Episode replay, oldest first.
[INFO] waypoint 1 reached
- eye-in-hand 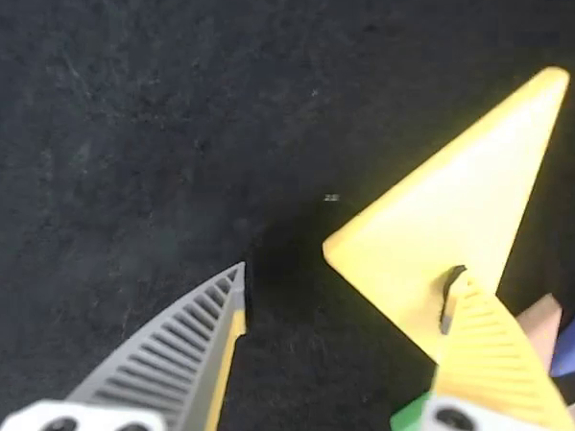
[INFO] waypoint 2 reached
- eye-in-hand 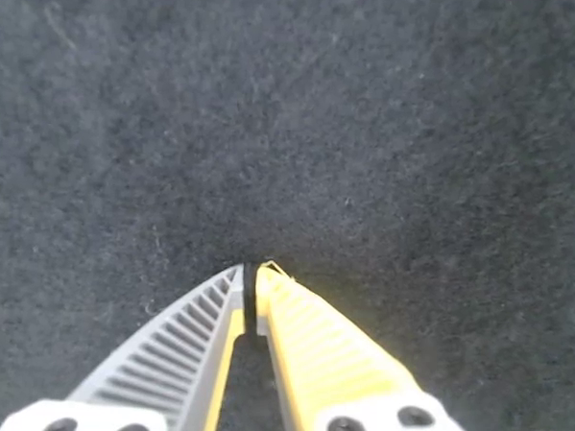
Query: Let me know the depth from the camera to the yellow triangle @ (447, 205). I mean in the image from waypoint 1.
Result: From the lens, the yellow triangle @ (447, 205) is about 109mm away.
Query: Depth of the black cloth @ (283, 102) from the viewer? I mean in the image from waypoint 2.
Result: From the lens, the black cloth @ (283, 102) is about 94mm away.
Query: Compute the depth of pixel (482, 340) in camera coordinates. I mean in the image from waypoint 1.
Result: Relative to the camera, pixel (482, 340) sits at a depth of 96mm.
